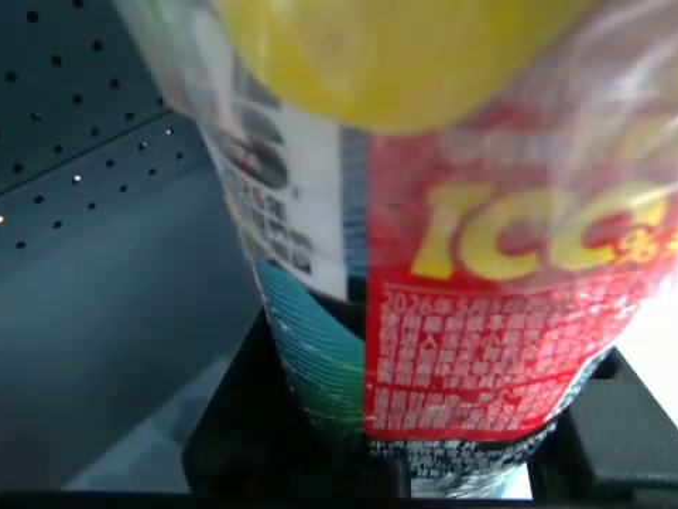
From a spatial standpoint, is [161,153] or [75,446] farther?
[161,153]

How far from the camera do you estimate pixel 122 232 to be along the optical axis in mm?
339

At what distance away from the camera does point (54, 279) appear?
31.3cm

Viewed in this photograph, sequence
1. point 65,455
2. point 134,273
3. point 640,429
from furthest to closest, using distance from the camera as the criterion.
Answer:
point 134,273 > point 65,455 > point 640,429

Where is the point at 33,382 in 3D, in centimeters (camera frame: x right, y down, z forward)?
(-17.0, 7.1, 26.9)

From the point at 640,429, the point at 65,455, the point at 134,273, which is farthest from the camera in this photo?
the point at 134,273

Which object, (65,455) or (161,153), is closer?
(65,455)

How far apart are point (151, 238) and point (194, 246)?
31 millimetres

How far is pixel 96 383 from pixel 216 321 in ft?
0.238

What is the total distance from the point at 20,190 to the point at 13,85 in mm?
65

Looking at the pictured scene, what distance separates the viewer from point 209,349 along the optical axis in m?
0.285

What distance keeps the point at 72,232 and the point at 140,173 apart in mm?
63

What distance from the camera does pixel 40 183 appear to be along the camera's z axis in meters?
0.309

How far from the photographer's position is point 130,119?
33.2 centimetres

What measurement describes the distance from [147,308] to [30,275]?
83 mm

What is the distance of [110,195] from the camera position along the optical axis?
34.8 centimetres

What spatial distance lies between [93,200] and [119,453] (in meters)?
0.179

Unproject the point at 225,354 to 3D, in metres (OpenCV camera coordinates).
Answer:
(-0.068, 0.060, 0.284)

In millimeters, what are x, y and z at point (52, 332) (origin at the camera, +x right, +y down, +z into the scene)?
(-170, 47, 287)

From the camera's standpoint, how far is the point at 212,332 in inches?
11.52

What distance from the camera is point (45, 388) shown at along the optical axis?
26.7cm

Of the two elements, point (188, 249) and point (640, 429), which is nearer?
point (640, 429)

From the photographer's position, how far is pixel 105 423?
10.14 inches
